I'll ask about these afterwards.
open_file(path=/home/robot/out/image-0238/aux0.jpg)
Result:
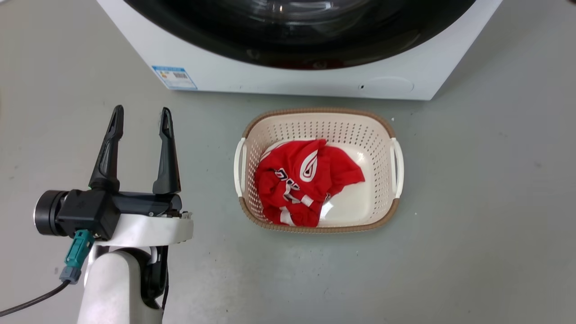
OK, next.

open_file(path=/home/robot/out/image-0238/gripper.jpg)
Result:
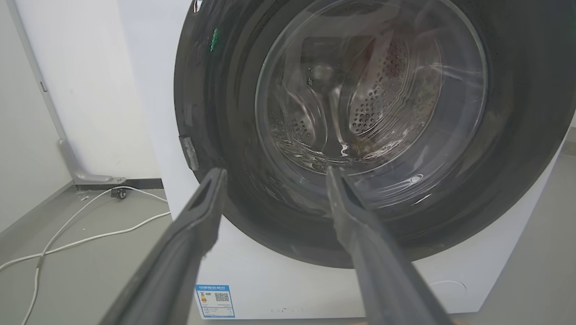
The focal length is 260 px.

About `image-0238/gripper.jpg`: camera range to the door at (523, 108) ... 0.31 metres.
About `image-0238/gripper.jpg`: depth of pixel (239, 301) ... 0.52 metres.
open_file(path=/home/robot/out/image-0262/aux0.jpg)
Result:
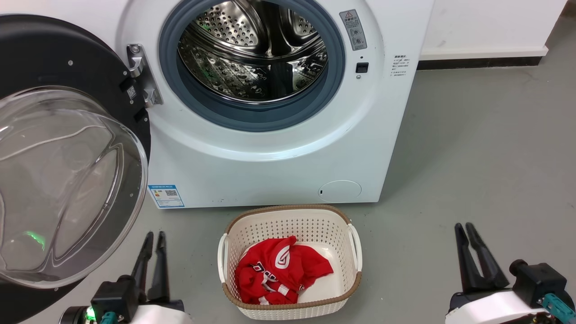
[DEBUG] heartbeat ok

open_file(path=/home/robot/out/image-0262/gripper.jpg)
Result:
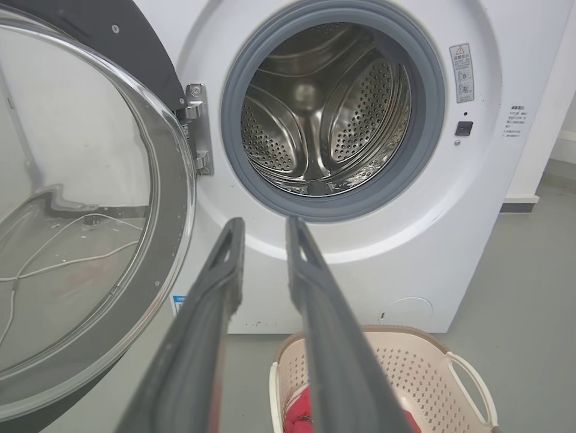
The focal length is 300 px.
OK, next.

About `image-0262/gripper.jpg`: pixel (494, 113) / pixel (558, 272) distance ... 0.76 metres.
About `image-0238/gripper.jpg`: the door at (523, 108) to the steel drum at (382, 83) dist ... 0.18 metres.
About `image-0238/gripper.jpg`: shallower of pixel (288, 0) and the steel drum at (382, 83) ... Pixel (288, 0).
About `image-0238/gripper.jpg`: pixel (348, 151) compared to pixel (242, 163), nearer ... Pixel (242, 163).
